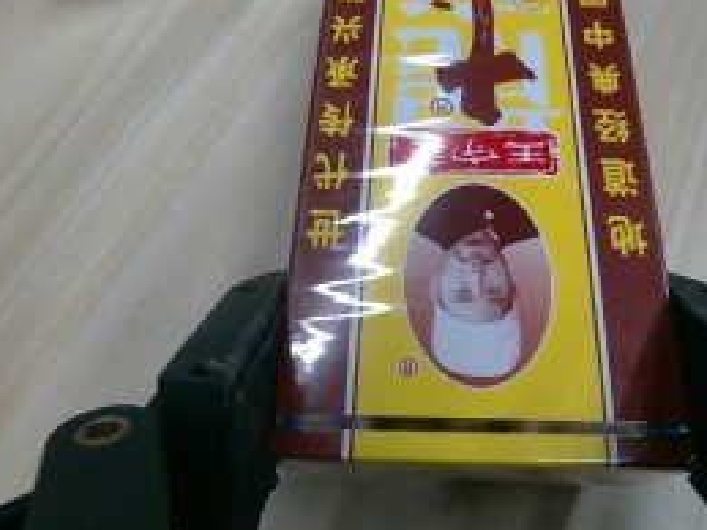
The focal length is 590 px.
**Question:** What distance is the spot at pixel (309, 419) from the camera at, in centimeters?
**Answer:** It's 7.7 centimeters away.

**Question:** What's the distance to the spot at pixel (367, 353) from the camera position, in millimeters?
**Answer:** It's 80 millimeters away.

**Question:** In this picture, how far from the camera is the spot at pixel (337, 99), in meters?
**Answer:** 0.096 meters.

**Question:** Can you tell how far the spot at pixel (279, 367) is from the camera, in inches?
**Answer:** 3.2 inches or so.

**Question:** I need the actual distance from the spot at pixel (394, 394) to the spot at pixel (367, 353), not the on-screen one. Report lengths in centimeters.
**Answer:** The distance is about 0.7 centimeters.

